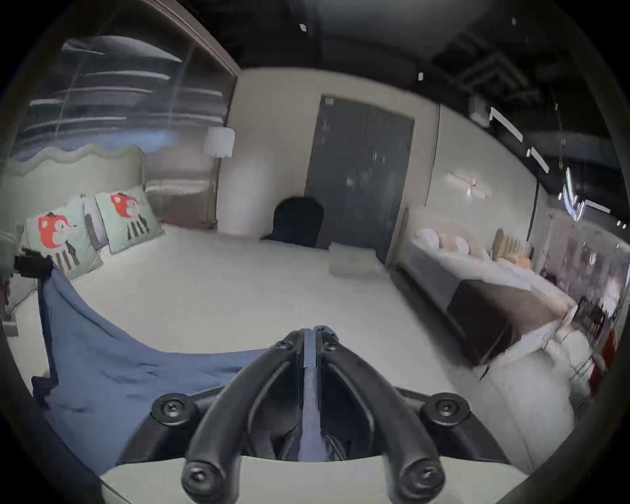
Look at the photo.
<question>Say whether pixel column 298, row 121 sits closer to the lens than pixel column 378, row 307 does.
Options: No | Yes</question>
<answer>No</answer>
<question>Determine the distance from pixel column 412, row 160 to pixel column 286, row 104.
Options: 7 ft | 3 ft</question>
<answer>7 ft</answer>
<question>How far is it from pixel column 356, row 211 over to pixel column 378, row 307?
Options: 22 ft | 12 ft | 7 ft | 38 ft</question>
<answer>7 ft</answer>
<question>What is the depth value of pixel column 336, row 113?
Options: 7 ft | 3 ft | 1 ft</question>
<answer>7 ft</answer>
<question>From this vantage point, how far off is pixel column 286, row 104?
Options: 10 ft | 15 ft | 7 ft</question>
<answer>7 ft</answer>
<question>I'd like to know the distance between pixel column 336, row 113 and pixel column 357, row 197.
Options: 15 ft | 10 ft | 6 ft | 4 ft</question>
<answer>4 ft</answer>
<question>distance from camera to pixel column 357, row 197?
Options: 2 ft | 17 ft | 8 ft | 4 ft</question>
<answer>8 ft</answer>
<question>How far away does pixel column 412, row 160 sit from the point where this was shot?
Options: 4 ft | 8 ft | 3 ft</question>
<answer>8 ft</answer>
